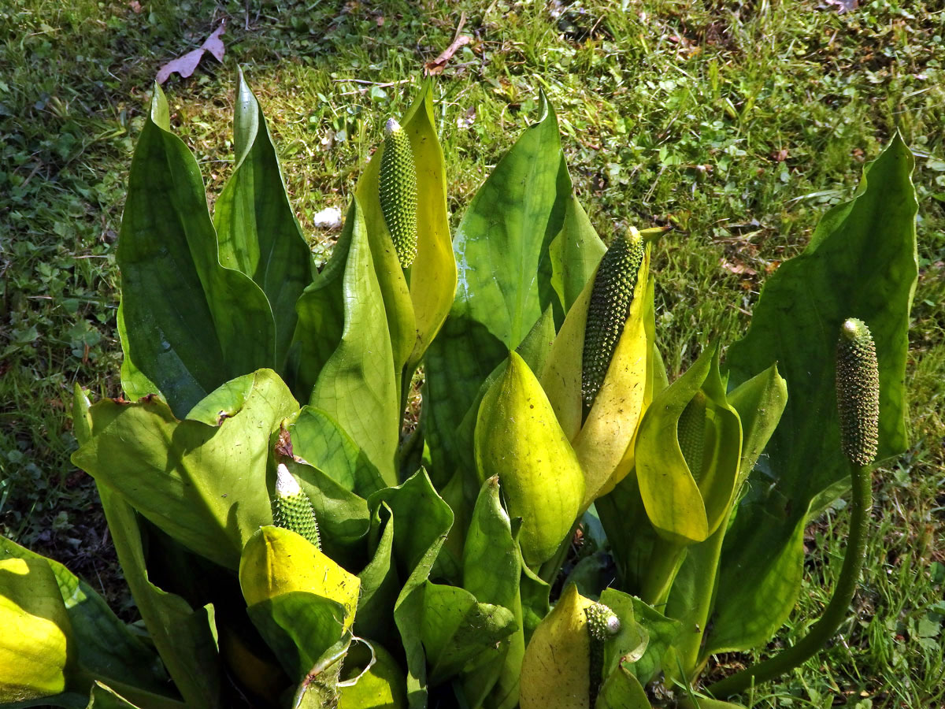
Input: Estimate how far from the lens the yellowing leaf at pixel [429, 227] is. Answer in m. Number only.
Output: 0.871
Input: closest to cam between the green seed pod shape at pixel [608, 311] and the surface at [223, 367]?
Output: green seed pod shape at pixel [608, 311]
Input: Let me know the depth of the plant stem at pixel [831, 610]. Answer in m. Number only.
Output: 0.838
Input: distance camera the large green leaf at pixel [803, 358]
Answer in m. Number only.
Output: 0.912
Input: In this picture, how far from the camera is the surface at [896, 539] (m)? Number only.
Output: 1.133
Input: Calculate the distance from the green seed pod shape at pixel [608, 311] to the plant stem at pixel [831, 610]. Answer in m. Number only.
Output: 0.225
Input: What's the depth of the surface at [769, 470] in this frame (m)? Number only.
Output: 0.930
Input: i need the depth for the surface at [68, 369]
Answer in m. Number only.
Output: 1.274
